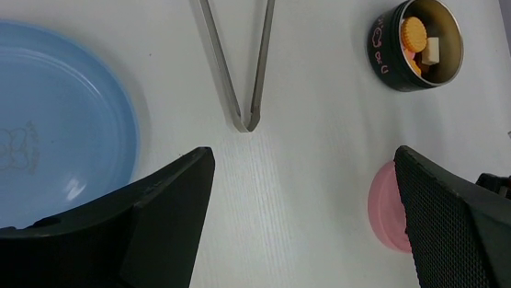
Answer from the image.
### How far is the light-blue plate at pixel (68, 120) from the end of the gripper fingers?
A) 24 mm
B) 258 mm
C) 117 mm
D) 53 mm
B

